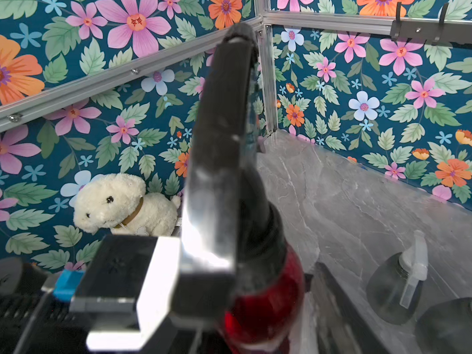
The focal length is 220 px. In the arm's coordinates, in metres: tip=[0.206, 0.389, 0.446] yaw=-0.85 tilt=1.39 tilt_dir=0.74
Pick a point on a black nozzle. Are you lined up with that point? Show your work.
Black nozzle: at (223, 147)
Going straight down, the gripper lands at: (257, 276)
Error right in the image ≈ 0.000 m
Error up in the image ≈ -0.007 m, after correcting for the viewing angle (in raw pixels, the point is above the landing spot)
Image right, in the arm's axes = (cos(yaw), sin(yaw)) = (cos(-0.85), sin(-0.85)) = (0.660, -0.751)
Image up, in the arm's axes = (-sin(yaw), cos(yaw)) = (0.751, 0.660)
Move = error right * image right + error up * image up = 0.000 * (0.660, -0.751) + (-0.007) * (0.751, 0.660) = (-0.005, -0.005) m
Target = tip + move = (0.206, 0.389) + (-0.005, -0.005) = (0.201, 0.384) m
Length of the move = sqrt((-0.005)^2 + (-0.005)^2) = 0.007 m
Lined up (within 0.02 m)? 0.007 < 0.02, so yes
